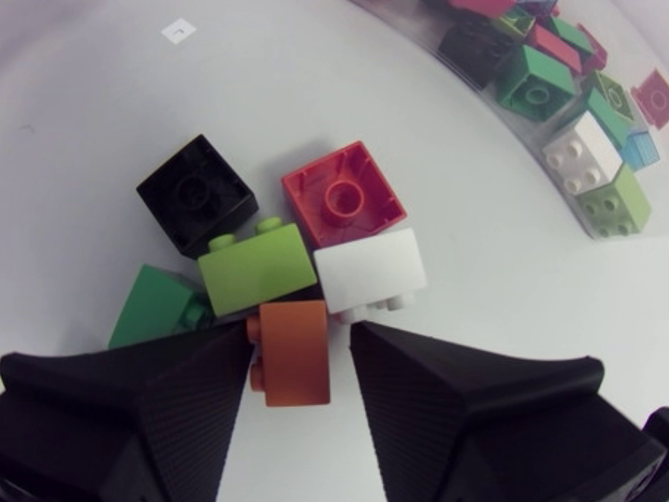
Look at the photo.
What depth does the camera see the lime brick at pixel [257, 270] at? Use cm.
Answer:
~9.5 cm.
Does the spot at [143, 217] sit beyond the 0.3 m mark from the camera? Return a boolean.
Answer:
False
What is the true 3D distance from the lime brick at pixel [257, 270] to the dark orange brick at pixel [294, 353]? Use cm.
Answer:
~3.9 cm.
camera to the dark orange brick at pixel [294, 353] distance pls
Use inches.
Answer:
~4.6 in.
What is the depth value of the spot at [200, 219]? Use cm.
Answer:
~10.8 cm.
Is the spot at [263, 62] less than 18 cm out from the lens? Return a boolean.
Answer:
True
